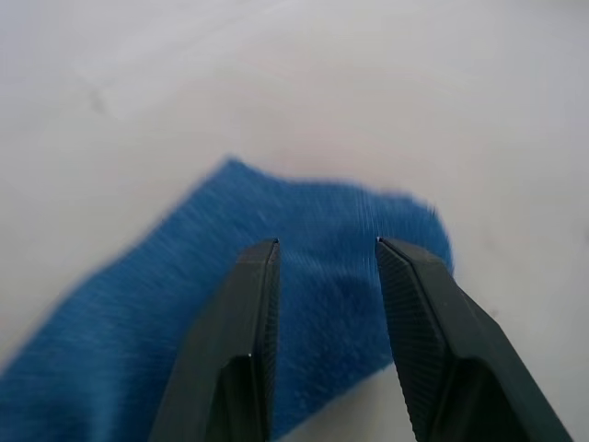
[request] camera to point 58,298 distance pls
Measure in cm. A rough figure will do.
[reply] around 9 cm
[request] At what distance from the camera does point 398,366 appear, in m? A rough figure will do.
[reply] around 0.08 m
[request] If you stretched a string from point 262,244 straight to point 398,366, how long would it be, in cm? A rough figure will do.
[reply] around 4 cm
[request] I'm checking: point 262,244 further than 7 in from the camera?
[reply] no
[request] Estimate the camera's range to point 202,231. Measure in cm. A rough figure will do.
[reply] around 12 cm
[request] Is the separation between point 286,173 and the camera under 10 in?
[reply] yes
